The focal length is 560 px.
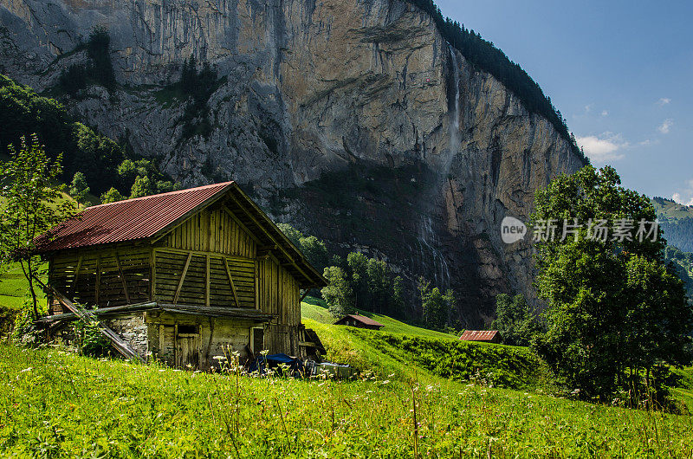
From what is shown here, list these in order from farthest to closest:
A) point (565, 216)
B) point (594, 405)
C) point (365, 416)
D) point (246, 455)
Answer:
point (565, 216), point (594, 405), point (365, 416), point (246, 455)

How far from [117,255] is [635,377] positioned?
901 inches

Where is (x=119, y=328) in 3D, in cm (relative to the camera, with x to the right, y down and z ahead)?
(-802, 350, 1984)

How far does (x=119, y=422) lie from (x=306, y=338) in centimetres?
1875

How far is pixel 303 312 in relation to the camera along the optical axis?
6844 cm

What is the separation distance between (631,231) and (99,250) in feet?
87.7

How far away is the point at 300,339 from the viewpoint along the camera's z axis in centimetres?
2545

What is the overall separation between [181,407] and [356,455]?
3795 mm

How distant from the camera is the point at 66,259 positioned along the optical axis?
21562mm

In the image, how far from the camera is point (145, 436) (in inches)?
287

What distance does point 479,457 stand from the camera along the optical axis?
6.80 m

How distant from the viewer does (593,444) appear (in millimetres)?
8789

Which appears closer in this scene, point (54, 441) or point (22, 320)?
point (54, 441)

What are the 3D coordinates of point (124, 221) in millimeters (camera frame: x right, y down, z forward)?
(-8518, -315, 21562)

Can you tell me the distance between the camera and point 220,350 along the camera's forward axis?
2194 cm

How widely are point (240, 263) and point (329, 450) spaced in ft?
56.2

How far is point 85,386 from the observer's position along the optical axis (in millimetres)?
9891

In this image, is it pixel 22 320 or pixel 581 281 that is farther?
pixel 581 281

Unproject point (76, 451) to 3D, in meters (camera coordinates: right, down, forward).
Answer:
(-3.00, 2.47, 6.25)

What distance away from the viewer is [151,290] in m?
19.5

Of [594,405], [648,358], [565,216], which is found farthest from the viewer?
[565,216]

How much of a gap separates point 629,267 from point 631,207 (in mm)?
4364
